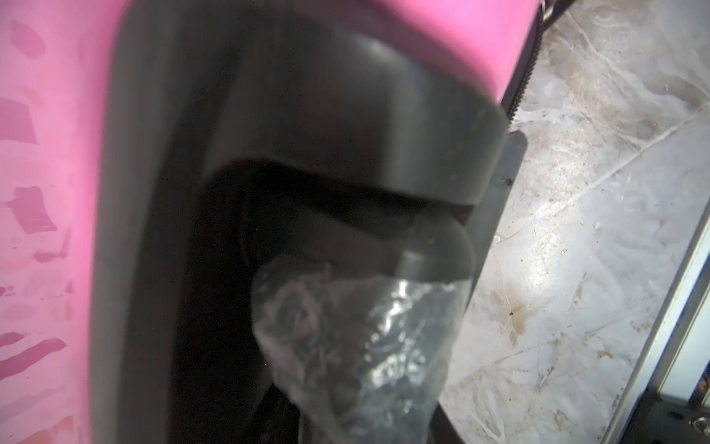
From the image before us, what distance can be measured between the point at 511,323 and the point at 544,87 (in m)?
0.205

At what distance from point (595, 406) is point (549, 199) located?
0.197 meters

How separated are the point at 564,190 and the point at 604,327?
125 millimetres

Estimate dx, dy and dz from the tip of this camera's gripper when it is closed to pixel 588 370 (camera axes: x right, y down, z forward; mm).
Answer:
(228, 78, 143)

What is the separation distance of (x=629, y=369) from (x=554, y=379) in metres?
0.060

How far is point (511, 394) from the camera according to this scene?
26.4 centimetres

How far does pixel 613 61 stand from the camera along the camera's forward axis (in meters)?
0.194

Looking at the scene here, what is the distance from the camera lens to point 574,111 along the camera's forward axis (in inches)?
8.13

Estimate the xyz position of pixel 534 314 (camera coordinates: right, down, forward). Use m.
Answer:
(0.180, 0.080, 0.243)

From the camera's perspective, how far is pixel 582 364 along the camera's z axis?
238 mm

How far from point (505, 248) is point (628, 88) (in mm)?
146

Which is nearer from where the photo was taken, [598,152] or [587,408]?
[598,152]

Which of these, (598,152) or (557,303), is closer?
(598,152)

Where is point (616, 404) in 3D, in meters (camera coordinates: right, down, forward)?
(0.253, 0.157, 0.236)

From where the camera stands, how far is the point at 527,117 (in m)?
0.217

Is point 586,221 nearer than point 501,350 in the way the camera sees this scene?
Yes

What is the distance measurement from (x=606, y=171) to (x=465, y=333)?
0.186m

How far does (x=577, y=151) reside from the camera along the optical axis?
211 millimetres

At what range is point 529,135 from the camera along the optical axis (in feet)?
0.717

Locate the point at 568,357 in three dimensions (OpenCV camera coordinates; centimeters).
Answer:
(21.1, 11.8, 24.1)

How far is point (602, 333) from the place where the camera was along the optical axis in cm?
22.9

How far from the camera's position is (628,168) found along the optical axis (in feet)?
0.666

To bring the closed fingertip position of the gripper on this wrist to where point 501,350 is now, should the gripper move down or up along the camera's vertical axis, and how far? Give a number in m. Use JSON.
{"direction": "down", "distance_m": 0.069}

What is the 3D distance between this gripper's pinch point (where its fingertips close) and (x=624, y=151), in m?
0.269
